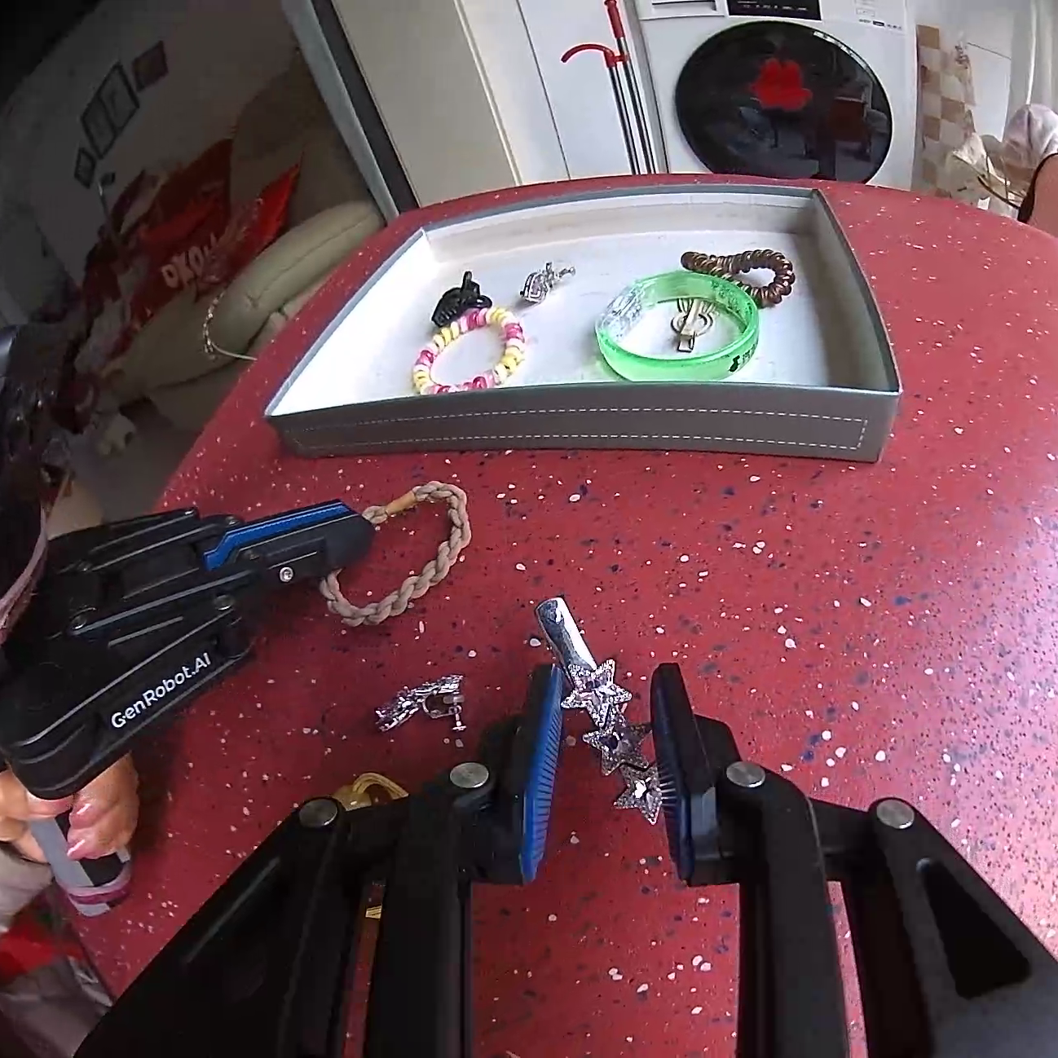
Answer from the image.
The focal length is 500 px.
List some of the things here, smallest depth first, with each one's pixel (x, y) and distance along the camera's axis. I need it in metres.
silver star hair clip: [618, 741]; 0.119 m
gray shallow box: [822, 381]; 0.192 m
green bracelet: [620, 316]; 0.221 m
colorful beaded bracelet: [513, 355]; 0.228 m
brown spiral hair tie: [729, 267]; 0.231 m
black hair claw: [457, 301]; 0.260 m
red pillow: [259, 222]; 0.910 m

